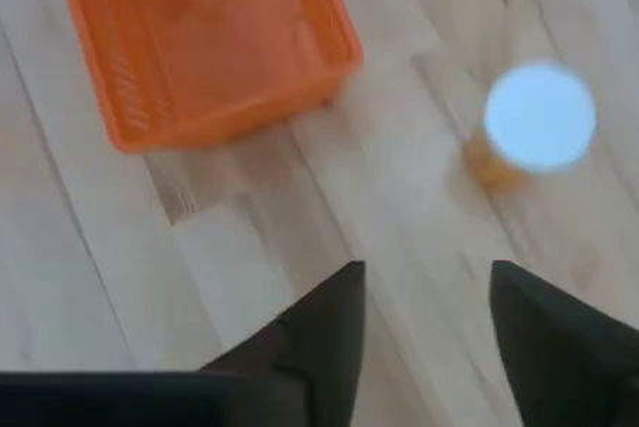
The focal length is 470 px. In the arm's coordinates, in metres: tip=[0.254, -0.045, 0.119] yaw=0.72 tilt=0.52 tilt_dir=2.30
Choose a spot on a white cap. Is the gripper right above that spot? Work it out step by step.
White cap: pixel (539, 118)
Going straight down, the gripper lands at: (408, 277)
Offset right in the picture: about 0.050 m
Offset up in the picture: about 0.061 m
Picture right, in the arm's axes = (cos(yaw), sin(yaw)) = (cos(0.72), sin(0.72)) = (0.752, 0.659)
Picture up, in the arm's axes = (-sin(yaw), cos(yaw)) = (-0.659, 0.752)
Move = offset right * picture right + offset up * picture up = 0.050 * (0.752, 0.659) + 0.061 * (-0.659, 0.752) = (-0.003, 0.079) m
Target = tip + move = (0.254, -0.045) + (-0.003, 0.079) = (0.251, 0.034) m
Length of the move = sqrt((-0.003)^2 + 0.079^2) = 0.079 m
Lined up (within 0.02 m)? 0.079 >= 0.02, so no
